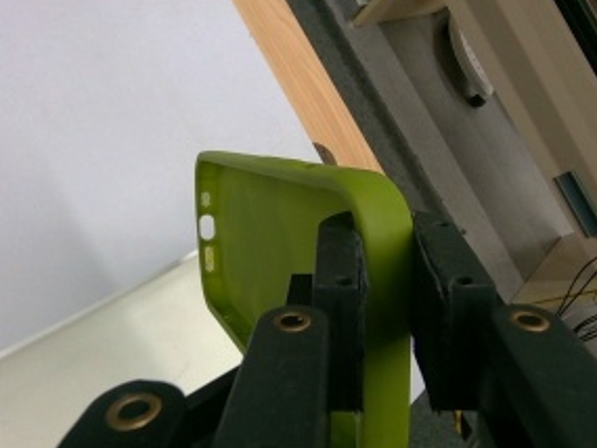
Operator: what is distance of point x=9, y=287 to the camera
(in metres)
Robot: Approximately 0.300 m
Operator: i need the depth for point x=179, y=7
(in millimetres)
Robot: Approximately 439 mm
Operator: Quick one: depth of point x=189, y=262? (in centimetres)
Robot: Approximately 36.3 cm
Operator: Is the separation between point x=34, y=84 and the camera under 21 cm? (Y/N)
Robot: N
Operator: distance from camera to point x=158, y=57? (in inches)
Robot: Approximately 16.1 in
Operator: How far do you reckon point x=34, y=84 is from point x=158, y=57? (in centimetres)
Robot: Approximately 10.2 cm
